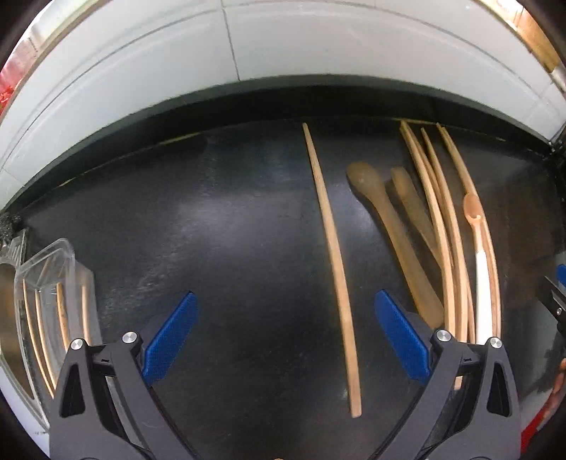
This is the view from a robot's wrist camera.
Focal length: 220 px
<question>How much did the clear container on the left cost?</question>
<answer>The photo doesn't show what the container cost, so I can't tell.</answer>
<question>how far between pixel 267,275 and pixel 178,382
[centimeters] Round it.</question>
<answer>11</answer>
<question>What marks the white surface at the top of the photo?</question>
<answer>thin dark lines</answer>
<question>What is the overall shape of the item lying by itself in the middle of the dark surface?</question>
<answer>long, thin and straight</answer>
